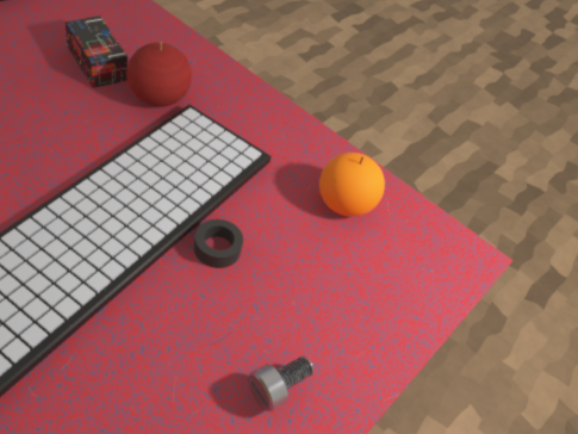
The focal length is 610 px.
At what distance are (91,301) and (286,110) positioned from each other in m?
0.382

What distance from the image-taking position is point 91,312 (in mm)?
559

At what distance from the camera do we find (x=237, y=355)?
22.59 inches

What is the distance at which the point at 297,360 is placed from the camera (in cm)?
55.6

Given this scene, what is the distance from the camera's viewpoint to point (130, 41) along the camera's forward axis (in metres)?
0.849

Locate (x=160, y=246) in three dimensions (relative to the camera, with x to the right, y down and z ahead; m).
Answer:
(-0.131, 0.030, 0.619)

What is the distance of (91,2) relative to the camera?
0.889 m

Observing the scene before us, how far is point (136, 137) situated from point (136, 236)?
6.47 inches

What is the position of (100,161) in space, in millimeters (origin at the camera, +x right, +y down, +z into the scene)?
(-216, -64, 695)

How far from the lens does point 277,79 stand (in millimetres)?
2067

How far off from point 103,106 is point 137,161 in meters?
0.117

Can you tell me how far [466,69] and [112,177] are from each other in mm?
1943

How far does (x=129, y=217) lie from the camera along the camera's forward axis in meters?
0.630

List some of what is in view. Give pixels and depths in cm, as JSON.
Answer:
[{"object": "box", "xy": [97, 51], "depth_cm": 75.6}, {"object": "keyboard", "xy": [60, 266], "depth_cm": 57.7}, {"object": "bolt", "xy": [278, 382], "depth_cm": 52.5}]

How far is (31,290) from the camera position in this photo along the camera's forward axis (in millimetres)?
558
